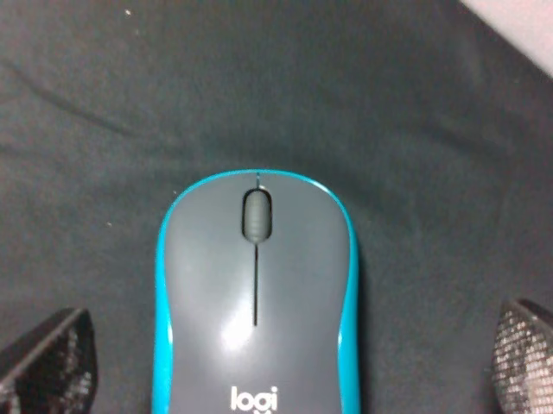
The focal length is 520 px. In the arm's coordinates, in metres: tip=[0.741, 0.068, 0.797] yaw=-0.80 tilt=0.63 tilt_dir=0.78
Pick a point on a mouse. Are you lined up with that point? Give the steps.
Mouse: pixel (257, 260)
Spot straight below the gripper: (286, 338)
Error right in the picture ≈ -0.007 m
Error up in the picture ≈ 0.019 m
Picture right, in the arm's axes = (cos(yaw), sin(yaw)) = (cos(-0.80), sin(-0.80)) = (0.697, -0.717)
Picture up, in the arm's axes = (-sin(yaw), cos(yaw)) = (0.717, 0.697)
Move = error right · picture right + error up · picture up = -0.007 · (0.697, -0.717) + 0.019 · (0.717, 0.697) = (0.009, 0.018) m
New position = tip + move = (0.741, 0.068) + (0.009, 0.018) = (0.750, 0.086) m
Distance to move = √(0.009² + 0.018²) = 0.02012 m
Lined up (within 0.02 m)? 0.02012 ≥ 0.02, so no
